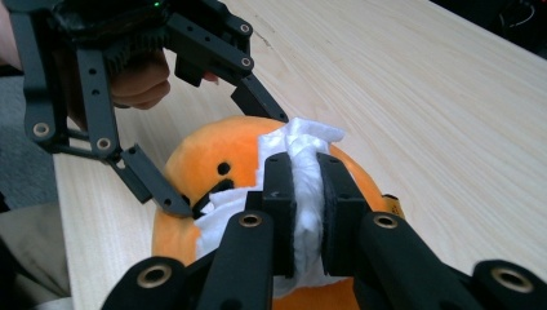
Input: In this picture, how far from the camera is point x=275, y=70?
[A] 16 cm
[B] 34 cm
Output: B
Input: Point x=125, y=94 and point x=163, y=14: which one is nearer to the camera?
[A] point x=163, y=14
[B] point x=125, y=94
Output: A
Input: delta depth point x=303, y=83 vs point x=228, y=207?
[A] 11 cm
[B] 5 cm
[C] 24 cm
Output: C
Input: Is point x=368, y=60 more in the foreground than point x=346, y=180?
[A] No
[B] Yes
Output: A
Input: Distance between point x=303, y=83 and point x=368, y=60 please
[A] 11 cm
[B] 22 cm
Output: A
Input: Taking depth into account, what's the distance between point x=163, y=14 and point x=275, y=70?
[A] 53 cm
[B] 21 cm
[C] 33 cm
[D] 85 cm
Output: B
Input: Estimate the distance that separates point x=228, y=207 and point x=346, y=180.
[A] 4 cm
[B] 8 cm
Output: A
